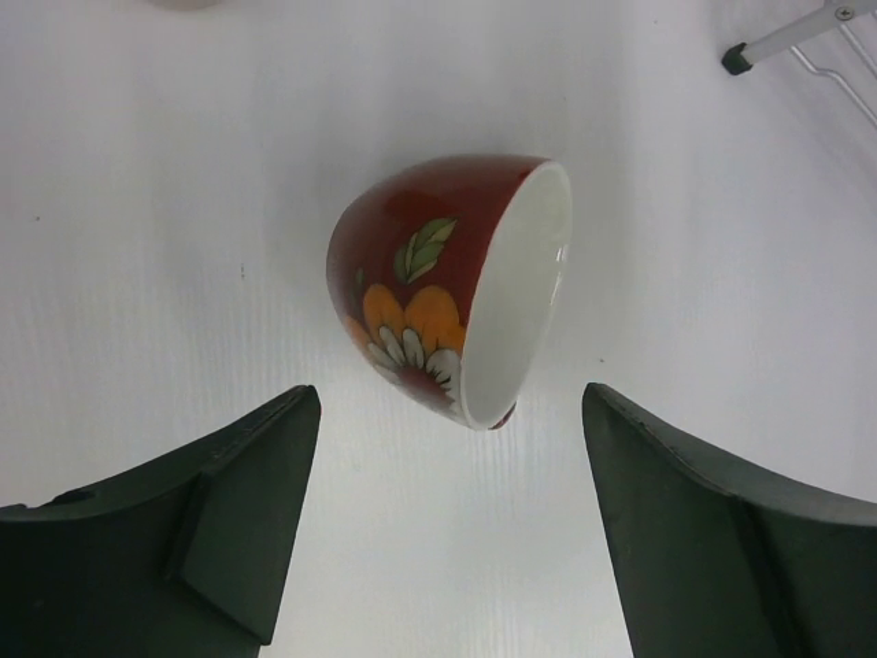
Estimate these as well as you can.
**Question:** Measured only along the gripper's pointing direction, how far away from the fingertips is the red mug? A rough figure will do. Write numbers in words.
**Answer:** Four centimetres

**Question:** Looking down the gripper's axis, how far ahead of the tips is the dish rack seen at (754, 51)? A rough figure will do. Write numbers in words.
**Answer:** Twenty-three centimetres

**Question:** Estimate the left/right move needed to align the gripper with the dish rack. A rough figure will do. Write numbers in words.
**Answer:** Seventeen centimetres right

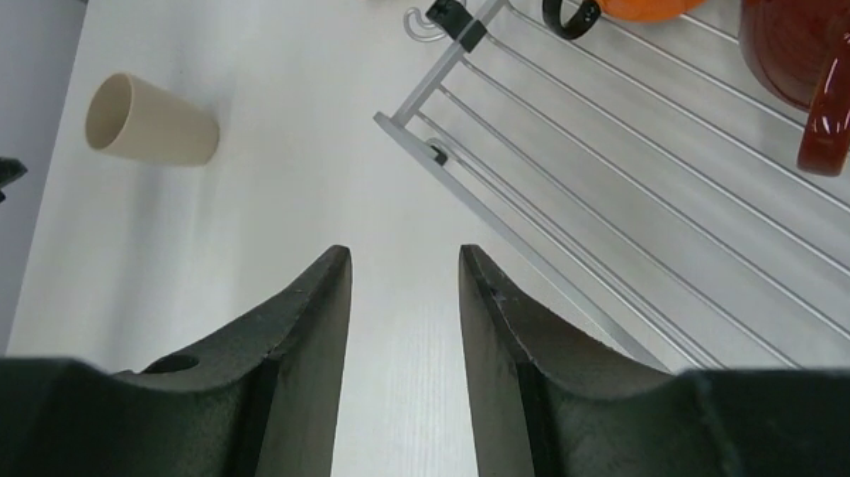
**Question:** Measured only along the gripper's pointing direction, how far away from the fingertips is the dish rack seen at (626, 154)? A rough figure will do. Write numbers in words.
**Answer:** Sixteen centimetres

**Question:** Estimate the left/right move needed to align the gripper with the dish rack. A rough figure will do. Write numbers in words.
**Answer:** Fourteen centimetres right

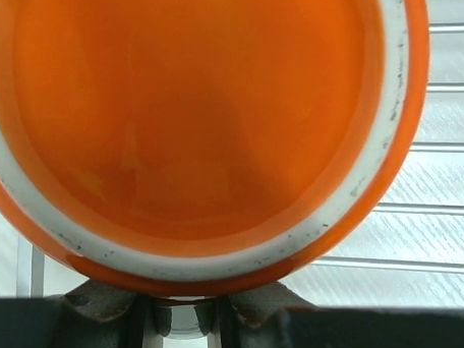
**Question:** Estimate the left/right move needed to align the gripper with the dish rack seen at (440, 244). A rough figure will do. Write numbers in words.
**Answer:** Twelve centimetres right

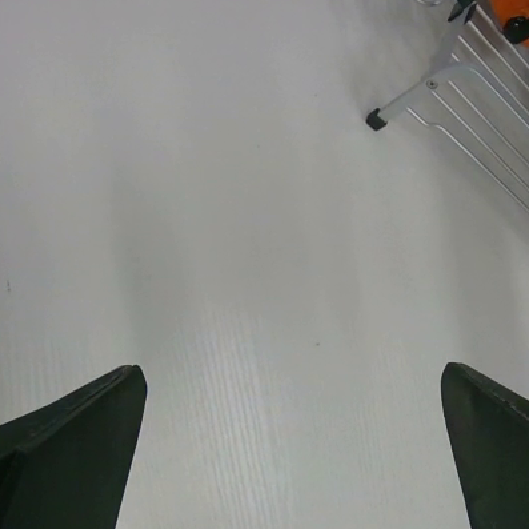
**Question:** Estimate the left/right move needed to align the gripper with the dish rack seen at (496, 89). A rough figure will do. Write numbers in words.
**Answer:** Fourteen centimetres right

